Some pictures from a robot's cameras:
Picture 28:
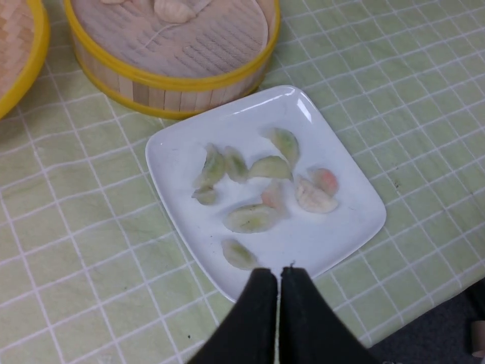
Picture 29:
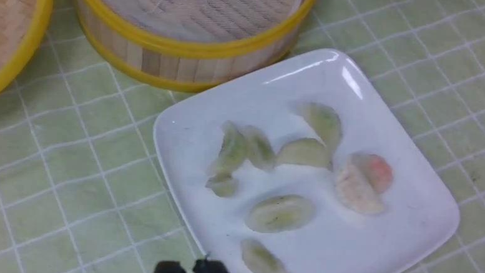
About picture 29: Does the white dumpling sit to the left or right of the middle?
Right.
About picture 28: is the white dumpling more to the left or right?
Right.
